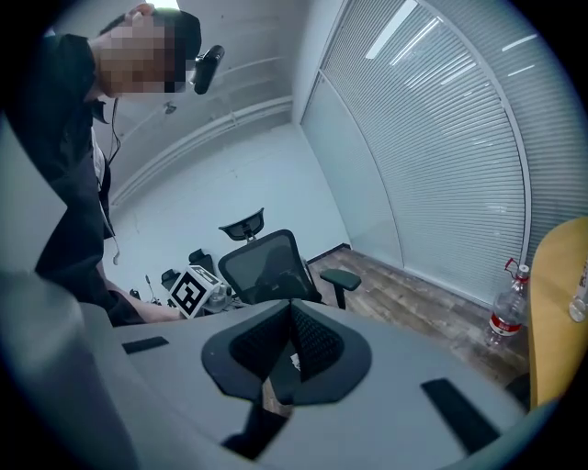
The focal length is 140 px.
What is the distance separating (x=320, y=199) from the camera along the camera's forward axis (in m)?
2.403

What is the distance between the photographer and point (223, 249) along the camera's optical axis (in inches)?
92.79

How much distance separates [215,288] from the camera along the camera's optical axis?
0.683 ft

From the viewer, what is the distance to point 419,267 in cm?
108.8

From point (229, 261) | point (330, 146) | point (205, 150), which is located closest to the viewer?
point (229, 261)

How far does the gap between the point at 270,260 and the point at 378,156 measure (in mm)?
1281

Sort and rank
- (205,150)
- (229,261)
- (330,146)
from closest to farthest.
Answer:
(229,261)
(330,146)
(205,150)

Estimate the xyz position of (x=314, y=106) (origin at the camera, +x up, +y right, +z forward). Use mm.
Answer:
(1732, 265, 1470)

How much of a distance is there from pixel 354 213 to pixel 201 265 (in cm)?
264.2

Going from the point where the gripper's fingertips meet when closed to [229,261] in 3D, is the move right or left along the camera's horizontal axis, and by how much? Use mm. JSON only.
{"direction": "left", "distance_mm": 416}

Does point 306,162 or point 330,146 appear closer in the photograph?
point 330,146

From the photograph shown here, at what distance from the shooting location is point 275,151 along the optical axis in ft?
7.394

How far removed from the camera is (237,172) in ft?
7.358

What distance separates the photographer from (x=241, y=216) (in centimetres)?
233.8

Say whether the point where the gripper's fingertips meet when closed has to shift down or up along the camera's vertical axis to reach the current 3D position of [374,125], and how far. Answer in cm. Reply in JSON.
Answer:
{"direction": "up", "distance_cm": 98.3}

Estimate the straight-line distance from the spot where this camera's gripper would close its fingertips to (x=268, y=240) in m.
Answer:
0.839

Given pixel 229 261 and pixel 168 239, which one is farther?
pixel 168 239

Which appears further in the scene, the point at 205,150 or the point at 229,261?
the point at 205,150

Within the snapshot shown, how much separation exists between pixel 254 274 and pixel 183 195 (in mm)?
2479

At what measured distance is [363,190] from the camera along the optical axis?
4.902 ft

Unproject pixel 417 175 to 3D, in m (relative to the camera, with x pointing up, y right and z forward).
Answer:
(0.437, 0.912, 0.791)

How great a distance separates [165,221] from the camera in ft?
7.103

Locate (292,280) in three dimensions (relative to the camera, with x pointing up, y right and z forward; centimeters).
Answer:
(-30.0, -1.5, 87.9)

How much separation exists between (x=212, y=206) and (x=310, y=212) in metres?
1.753

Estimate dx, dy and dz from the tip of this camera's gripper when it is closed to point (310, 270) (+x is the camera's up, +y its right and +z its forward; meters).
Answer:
(-0.580, 0.288, 2.282)

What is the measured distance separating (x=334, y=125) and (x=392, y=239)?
1.464m

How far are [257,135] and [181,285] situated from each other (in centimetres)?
281.1
